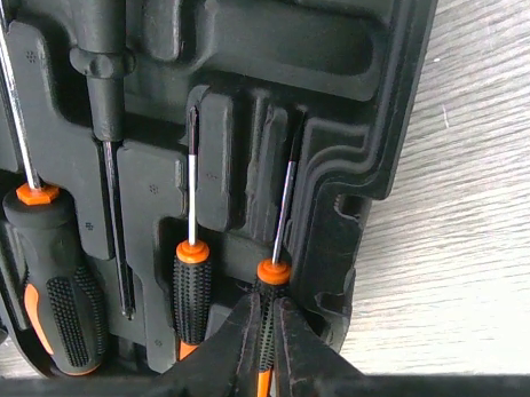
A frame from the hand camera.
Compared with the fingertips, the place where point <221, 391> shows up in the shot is lower.
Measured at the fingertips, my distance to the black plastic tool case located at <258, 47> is 7.8 centimeters.
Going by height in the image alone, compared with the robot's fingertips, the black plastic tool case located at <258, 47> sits higher.
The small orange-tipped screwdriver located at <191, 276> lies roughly 2.8 centimeters from the fingertips.
